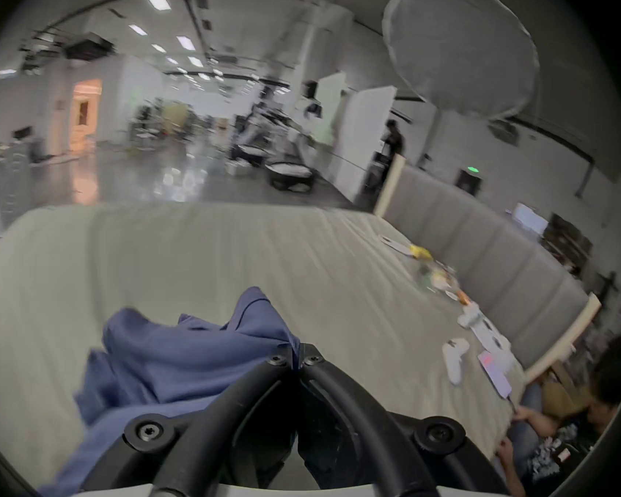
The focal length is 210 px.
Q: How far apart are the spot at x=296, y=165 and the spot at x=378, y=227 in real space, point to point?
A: 2.12 metres
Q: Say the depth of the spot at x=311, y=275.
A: 0.56 metres
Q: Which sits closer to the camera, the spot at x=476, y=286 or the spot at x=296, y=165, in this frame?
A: The spot at x=476, y=286
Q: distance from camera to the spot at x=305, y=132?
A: 2.41 metres
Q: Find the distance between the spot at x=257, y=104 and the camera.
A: 3.04 metres
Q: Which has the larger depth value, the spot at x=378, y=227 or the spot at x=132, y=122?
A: The spot at x=132, y=122
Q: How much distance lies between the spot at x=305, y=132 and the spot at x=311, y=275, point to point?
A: 2.41 metres
